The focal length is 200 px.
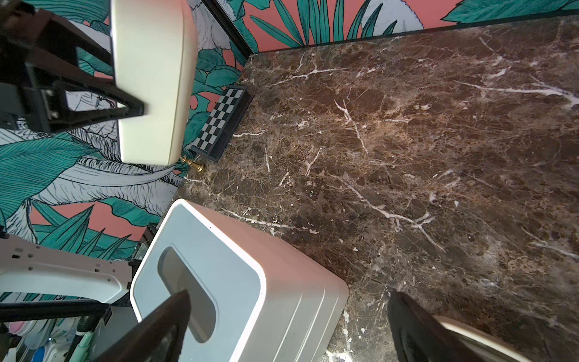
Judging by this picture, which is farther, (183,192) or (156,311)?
(183,192)

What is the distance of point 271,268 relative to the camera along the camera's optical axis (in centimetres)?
16.7

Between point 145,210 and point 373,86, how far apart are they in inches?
31.28

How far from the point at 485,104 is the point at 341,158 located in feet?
0.791

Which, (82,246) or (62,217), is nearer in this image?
(62,217)

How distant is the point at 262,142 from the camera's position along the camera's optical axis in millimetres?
577

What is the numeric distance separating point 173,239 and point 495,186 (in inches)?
16.98

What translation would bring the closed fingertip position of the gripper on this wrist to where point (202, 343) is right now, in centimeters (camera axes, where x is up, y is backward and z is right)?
(-6.6, -6.6, -6.8)

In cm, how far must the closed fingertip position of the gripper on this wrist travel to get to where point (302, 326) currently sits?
14.7

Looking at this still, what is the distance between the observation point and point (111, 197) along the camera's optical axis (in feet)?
2.078

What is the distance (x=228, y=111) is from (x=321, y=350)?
62.8 cm

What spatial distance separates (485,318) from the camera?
250 mm

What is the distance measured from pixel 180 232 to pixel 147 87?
0.142 metres

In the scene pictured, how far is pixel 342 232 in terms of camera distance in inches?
14.77

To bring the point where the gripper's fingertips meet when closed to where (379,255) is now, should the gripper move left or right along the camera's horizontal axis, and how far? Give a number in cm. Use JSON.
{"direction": "right", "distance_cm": 15.2}

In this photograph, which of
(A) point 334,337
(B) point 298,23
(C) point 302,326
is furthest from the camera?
(B) point 298,23

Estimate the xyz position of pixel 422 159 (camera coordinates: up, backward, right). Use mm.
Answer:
(43, -349, 234)

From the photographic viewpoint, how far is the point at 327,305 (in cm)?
25.9

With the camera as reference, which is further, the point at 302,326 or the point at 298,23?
the point at 298,23

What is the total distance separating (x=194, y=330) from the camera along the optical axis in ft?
0.557

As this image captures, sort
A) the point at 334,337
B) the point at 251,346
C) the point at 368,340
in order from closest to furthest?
1. the point at 251,346
2. the point at 368,340
3. the point at 334,337

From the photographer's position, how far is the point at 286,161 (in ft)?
1.658

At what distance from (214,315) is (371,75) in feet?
1.684

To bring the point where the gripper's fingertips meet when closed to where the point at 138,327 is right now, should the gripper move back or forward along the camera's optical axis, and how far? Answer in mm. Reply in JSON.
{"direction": "back", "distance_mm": 25}

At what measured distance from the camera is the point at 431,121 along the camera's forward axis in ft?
1.190

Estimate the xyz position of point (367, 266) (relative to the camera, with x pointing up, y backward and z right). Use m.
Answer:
(-0.124, -0.335, 0.133)

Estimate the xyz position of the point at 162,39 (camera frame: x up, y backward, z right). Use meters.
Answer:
(0.124, -0.184, -0.113)
